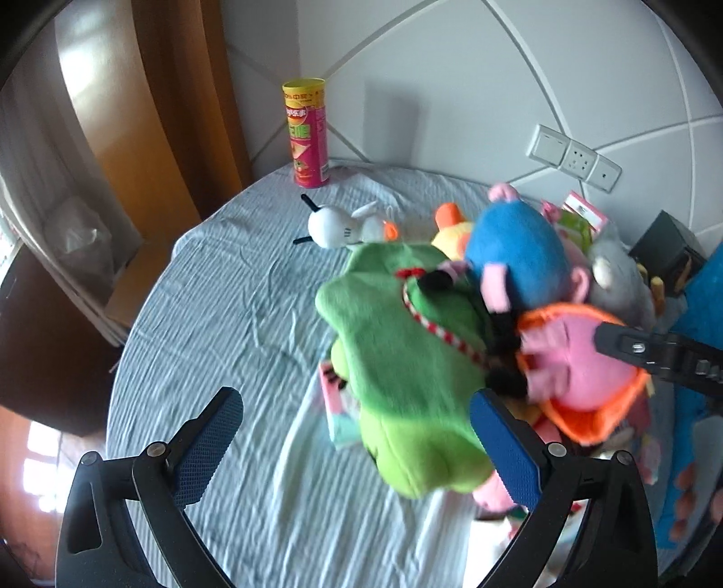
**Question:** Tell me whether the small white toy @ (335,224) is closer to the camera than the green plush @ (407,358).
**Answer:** no

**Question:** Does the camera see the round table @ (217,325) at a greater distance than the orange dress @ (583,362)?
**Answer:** yes

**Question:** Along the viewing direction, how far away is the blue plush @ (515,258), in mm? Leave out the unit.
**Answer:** 189

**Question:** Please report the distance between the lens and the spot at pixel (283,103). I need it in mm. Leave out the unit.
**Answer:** 455

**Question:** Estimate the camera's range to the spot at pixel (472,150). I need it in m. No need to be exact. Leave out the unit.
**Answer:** 0.48

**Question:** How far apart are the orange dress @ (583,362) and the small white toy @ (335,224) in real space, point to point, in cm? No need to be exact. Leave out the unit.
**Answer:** 33

